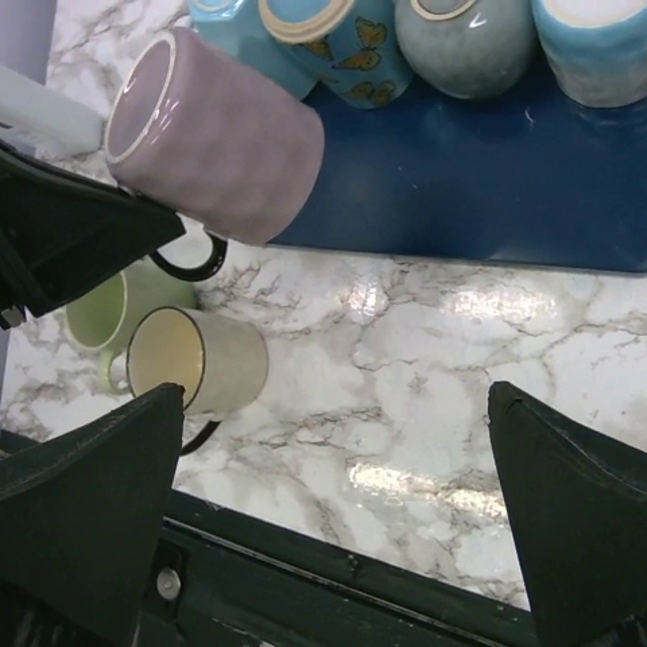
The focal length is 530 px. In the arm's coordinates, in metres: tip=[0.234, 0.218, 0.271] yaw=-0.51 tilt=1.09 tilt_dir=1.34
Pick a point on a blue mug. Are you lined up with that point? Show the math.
Blue mug: pixel (341, 39)
Spot straight below the gripper: (523, 399)
Gap right in the picture ≈ -0.081 m
Gap up in the picture ≈ 0.241 m
Picture right, in the arm's axes = (cos(yaw), sin(yaw)) = (cos(-0.51), sin(-0.51)) = (0.873, -0.488)
Picture up, in the arm's axes = (-sin(yaw), cos(yaw)) = (0.488, 0.873)
Move = gap right × picture right + gap up × picture up = -0.081 × (0.873, -0.488) + 0.241 × (0.488, 0.873) = (0.047, 0.250) m
Goal = tip + move = (0.234, 0.218) + (0.047, 0.250) = (0.281, 0.468) m
Length of the move = √(0.047² + 0.250²) = 0.254 m
Lined up (within 0.02 m)? 0.254 ≥ 0.02, so no
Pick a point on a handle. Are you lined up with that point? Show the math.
Handle: pixel (107, 356)
Spot straight below the gripper: (523, 399)
Gap right in the picture ≈ -0.340 m
Gap up in the picture ≈ 0.045 m
Picture right, in the arm's axes = (cos(yaw), sin(yaw)) = (cos(-0.51), sin(-0.51)) = (0.873, -0.488)
Picture up, in the arm's axes = (-sin(yaw), cos(yaw)) = (0.488, 0.873)
Move = gap right × picture right + gap up × picture up = -0.340 × (0.873, -0.488) + 0.045 × (0.488, 0.873) = (-0.275, 0.205) m
Goal = tip + move = (0.234, 0.218) + (-0.275, 0.205) = (-0.041, 0.423) m
Length of the move = √((-0.275)² + 0.205²) = 0.343 m
Lined up (within 0.02 m)? 0.343 ≥ 0.02, so no
